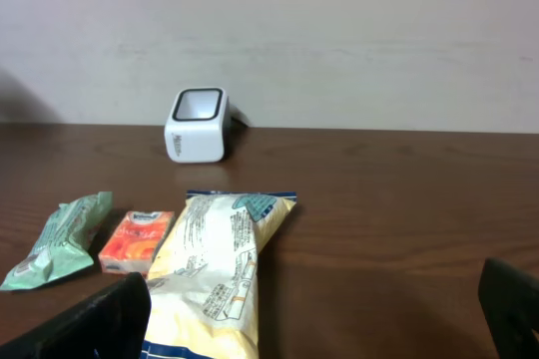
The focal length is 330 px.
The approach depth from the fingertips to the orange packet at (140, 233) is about 0.20 metres.
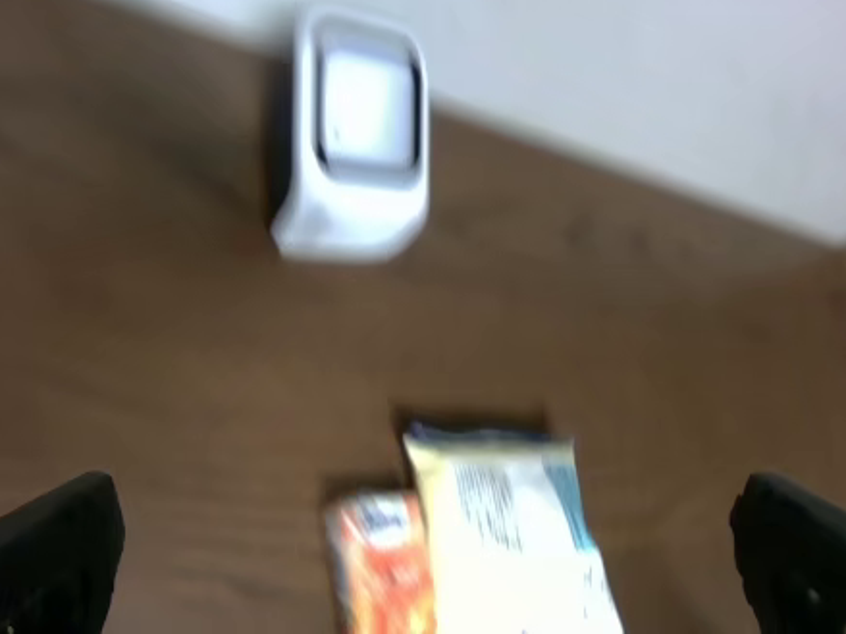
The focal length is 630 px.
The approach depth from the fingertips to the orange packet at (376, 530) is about 0.18 metres.
